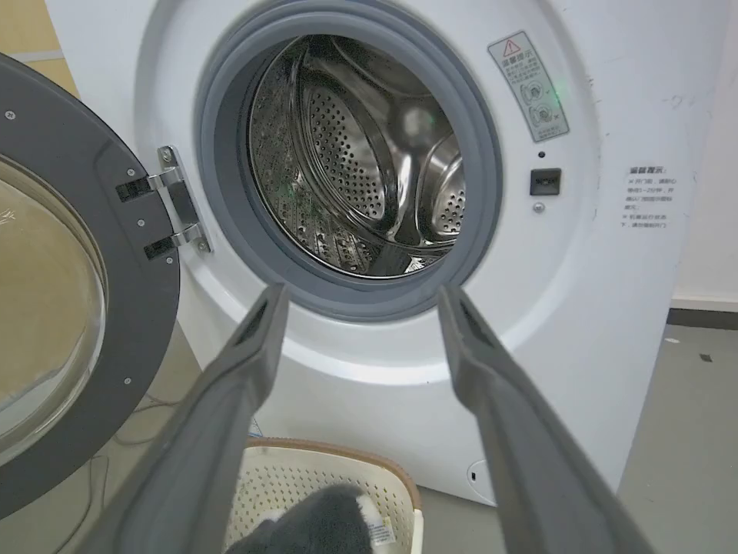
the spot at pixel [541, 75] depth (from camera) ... 27 cm.
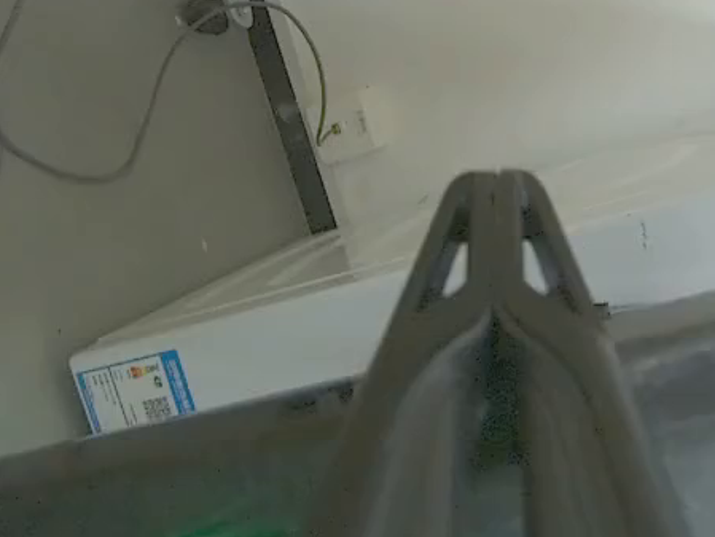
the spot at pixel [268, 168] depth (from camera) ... 115 cm.
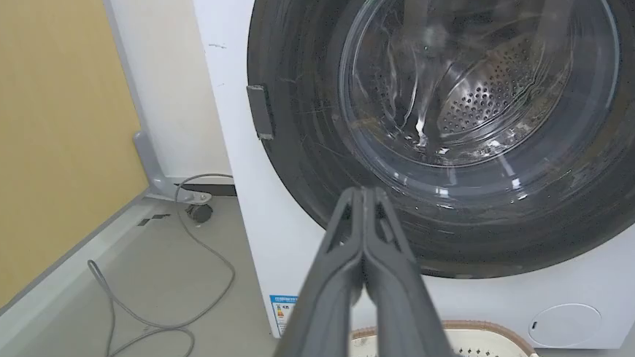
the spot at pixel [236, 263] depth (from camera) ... 93 cm.
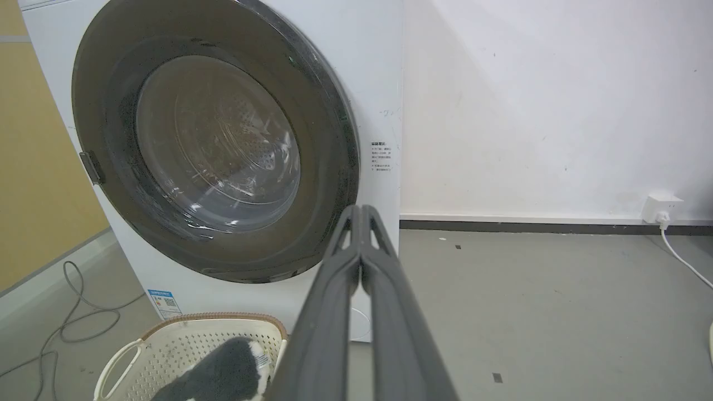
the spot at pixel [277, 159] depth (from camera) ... 49 cm.
